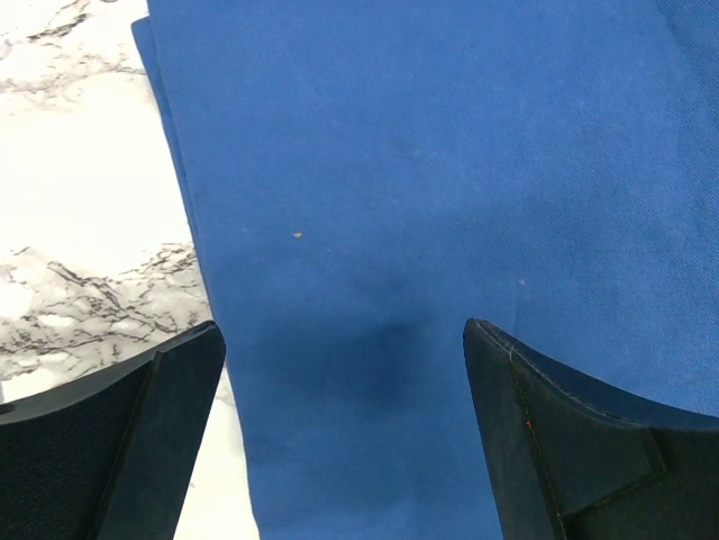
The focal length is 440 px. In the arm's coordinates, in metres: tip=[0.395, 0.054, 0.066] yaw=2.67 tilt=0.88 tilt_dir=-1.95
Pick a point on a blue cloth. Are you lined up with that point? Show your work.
Blue cloth: at (402, 169)
Where the gripper would land, going straight down: (357, 317)
Error right in the image ≈ 0.020 m
Error up in the image ≈ 0.065 m
Image right, in the arm's axes = (cos(yaw), sin(yaw)) = (cos(2.67), sin(2.67)) = (-0.891, 0.454)
Image up, in the arm's axes = (-sin(yaw), cos(yaw)) = (-0.454, -0.891)
Move = error right × image right + error up × image up = 0.020 × (-0.891, 0.454) + 0.065 × (-0.454, -0.891) = (-0.047, -0.049) m
Target = tip + move = (0.395, 0.054) + (-0.047, -0.049) = (0.348, 0.005) m
Length of the move = √((-0.047)² + (-0.049)²) = 0.068 m
Lined up (within 0.02 m)? 0.068 ≥ 0.02, so no
